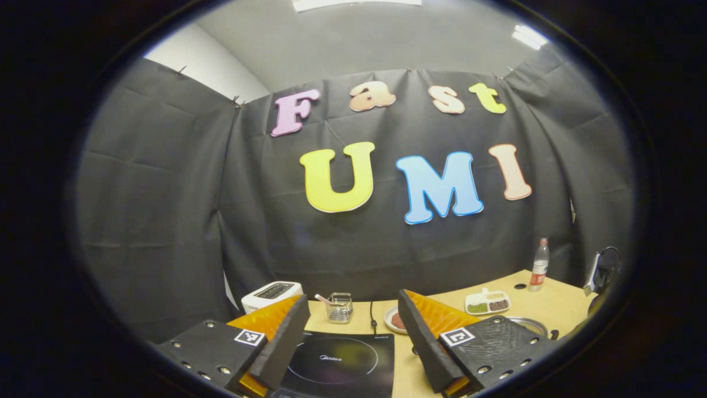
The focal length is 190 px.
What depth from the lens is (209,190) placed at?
0.798m

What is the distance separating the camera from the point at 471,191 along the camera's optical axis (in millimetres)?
761

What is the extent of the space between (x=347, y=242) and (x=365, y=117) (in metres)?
0.724

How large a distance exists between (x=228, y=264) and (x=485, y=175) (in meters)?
1.446

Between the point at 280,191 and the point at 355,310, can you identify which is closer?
the point at 355,310

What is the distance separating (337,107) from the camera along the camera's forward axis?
96.0cm

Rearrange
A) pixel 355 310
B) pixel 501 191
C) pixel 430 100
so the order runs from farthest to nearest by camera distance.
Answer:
pixel 430 100 → pixel 501 191 → pixel 355 310

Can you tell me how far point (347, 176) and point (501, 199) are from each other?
788 millimetres

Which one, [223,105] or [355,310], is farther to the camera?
[223,105]

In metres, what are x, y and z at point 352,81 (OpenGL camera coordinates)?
(-0.004, 0.875, -1.012)

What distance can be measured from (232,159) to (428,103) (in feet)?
3.974

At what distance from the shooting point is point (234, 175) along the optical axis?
90.0 cm

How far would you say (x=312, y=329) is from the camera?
19.88 inches

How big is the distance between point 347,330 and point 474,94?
1624 mm

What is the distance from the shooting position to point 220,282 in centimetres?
67.9

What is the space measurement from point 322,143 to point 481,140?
86.5 centimetres

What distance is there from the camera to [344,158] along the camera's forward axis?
87.3cm

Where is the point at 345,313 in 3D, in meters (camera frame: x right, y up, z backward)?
(-0.028, -0.473, -0.568)

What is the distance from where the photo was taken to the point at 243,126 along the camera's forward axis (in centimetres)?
101.3

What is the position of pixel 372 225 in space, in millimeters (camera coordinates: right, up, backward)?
(82, -132, -807)

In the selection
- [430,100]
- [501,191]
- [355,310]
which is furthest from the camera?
[430,100]

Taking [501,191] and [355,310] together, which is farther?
[501,191]

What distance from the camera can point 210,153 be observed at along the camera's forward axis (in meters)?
0.841
